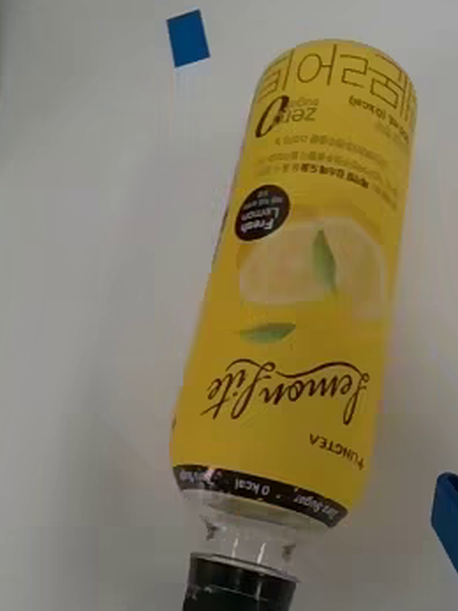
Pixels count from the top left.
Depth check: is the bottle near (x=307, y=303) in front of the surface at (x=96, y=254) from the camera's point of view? yes
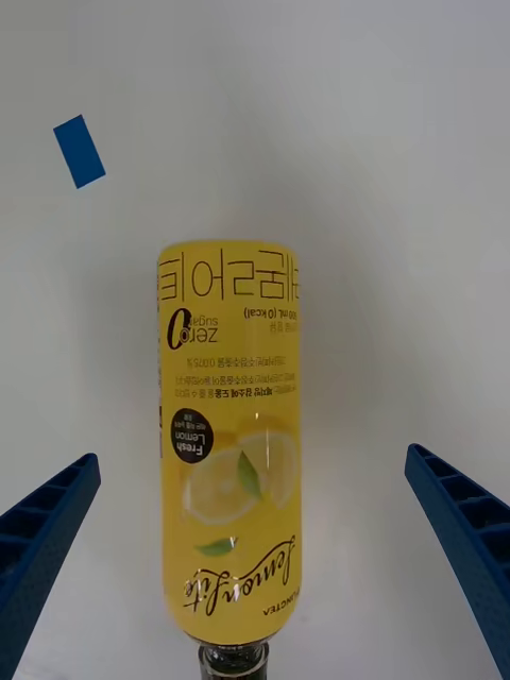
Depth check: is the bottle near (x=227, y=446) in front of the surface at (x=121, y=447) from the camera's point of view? yes
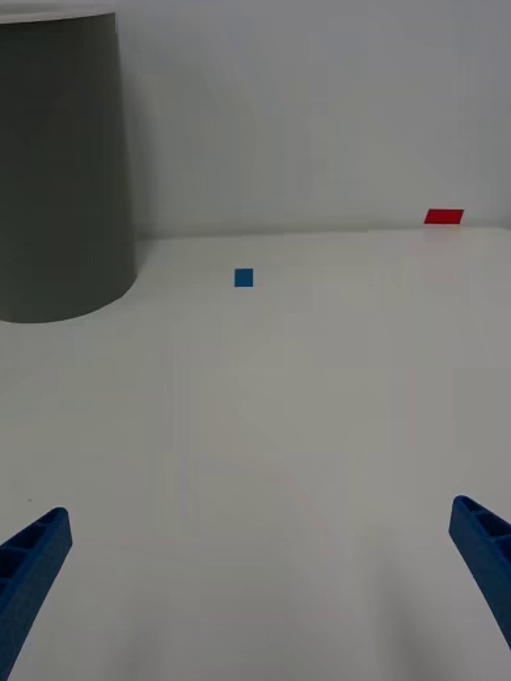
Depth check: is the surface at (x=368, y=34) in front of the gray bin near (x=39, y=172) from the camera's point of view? no
